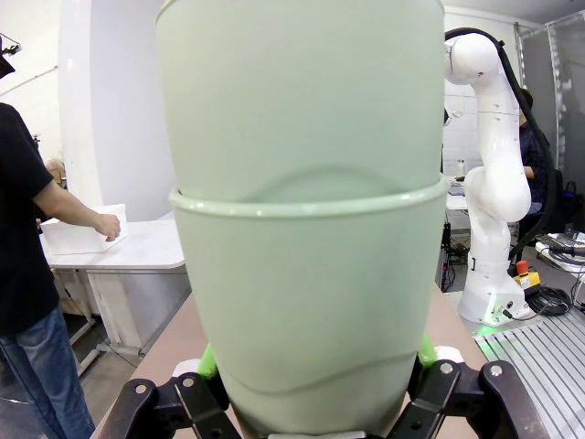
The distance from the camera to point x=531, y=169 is 2.118 m.
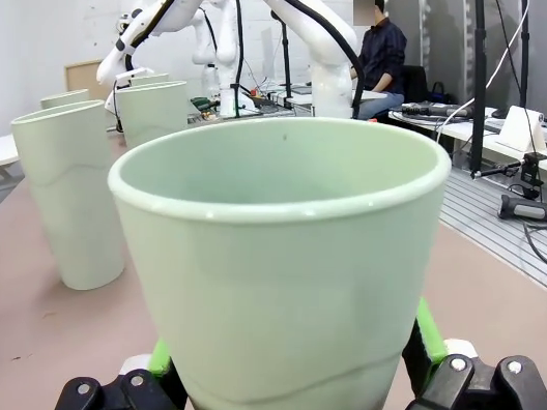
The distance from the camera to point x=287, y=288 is 0.063 m.
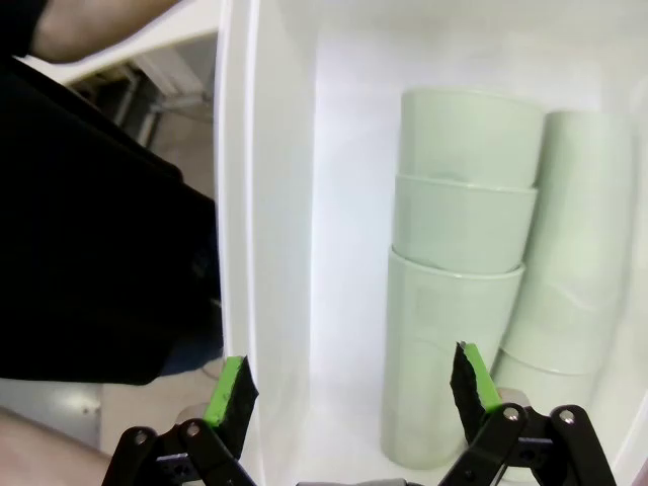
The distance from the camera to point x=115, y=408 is 1.447 m.
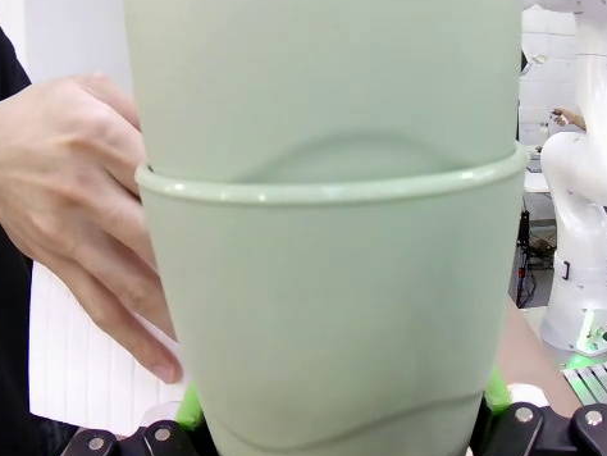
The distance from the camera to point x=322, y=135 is 0.064 m.
